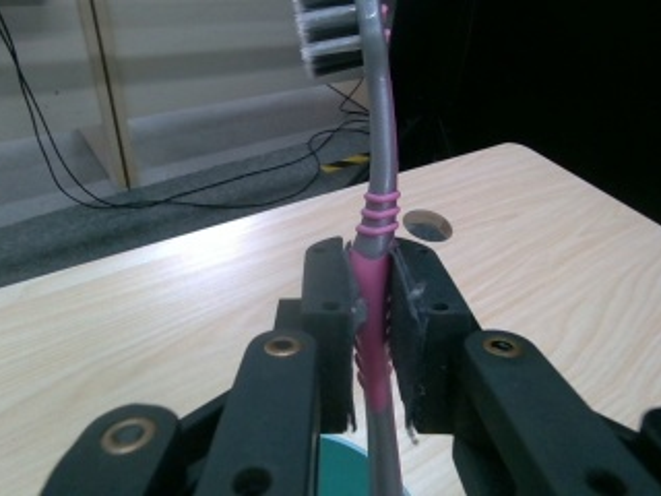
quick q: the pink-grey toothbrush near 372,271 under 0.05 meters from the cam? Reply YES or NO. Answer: NO.
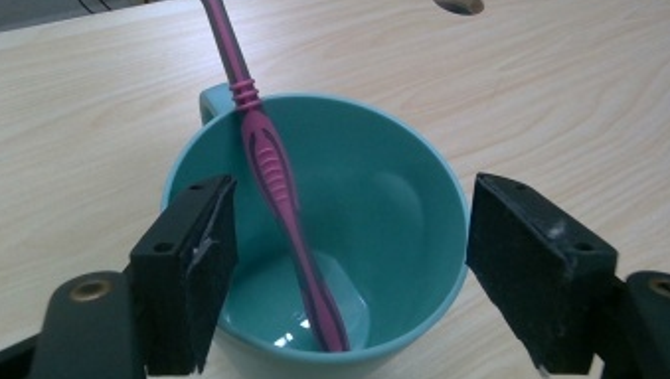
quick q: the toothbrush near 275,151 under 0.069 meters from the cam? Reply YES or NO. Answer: NO.
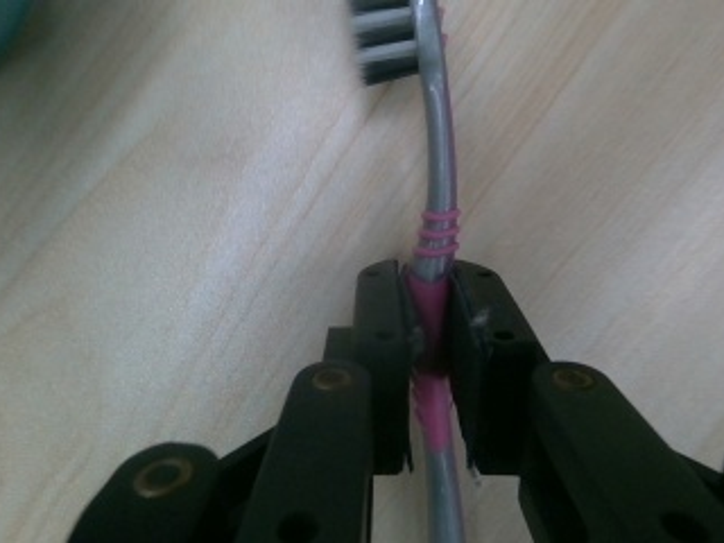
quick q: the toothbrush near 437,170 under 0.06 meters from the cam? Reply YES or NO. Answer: NO.
